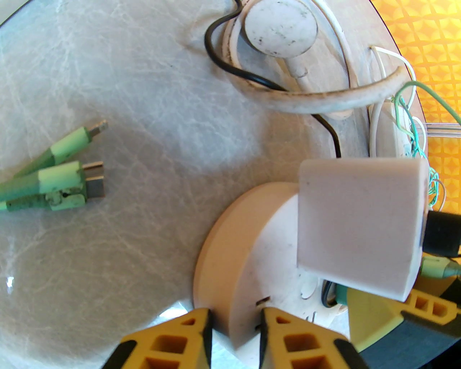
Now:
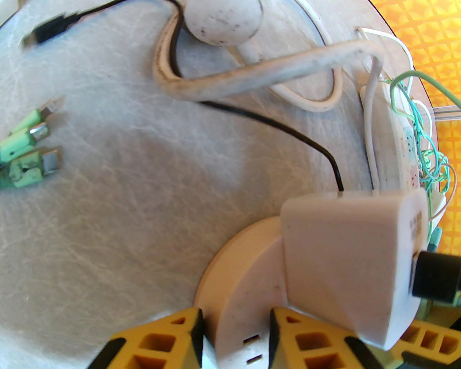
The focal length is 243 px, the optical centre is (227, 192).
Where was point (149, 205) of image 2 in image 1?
[202, 197]
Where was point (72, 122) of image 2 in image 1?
[133, 107]
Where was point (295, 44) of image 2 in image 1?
[323, 59]
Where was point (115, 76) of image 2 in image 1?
[177, 67]
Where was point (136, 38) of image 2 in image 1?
[197, 32]
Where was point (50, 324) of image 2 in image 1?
[86, 318]
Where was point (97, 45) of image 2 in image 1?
[160, 32]
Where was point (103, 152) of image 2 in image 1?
[164, 141]
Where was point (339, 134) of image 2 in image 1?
[350, 144]
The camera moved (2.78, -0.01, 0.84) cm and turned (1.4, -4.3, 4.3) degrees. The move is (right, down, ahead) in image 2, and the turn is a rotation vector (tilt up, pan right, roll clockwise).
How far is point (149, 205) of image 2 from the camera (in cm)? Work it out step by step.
In image 1: (202, 197)
Lens distortion: small
With the camera's turn undone = (202, 197) rotated by (-1.4, 4.3, -4.3) degrees = (221, 204)
Parallax in x = 221 - 149 = 72 px
Pixels from centre = 221 - 227 = -6 px
Depth = (focal length * move right - pixels from centre * move ahead) / parallax = (243 * 2.78 - (-6) * 0.84) / 72 = (675.54 - (-5.04)) / 72 = 680.58 / 72 = 9.5 cm
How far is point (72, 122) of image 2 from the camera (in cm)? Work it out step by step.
In image 1: (133, 107)
Lens distortion: too large to triangulate
Estimated depth ~ 7.3 cm
